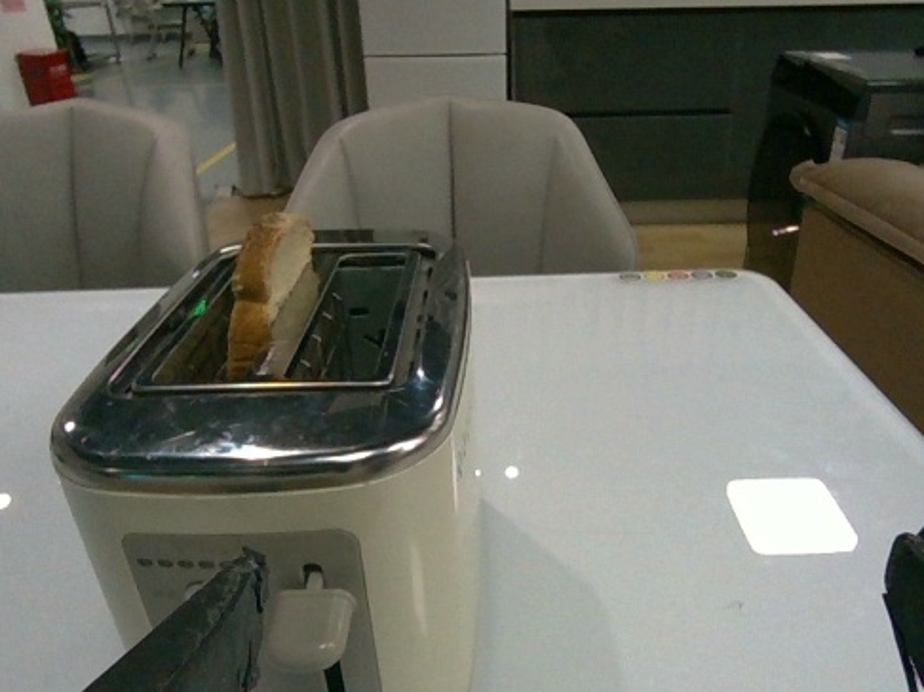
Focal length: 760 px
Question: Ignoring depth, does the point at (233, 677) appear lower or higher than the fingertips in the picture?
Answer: Lower

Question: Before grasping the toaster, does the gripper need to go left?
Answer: Yes

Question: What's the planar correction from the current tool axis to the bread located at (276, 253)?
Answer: Left: 10.2 cm and down: 4.7 cm

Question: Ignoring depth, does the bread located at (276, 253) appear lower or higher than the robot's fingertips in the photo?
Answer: Higher

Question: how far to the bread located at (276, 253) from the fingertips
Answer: ~27.3 cm

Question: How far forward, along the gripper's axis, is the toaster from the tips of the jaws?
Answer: ~12.6 cm

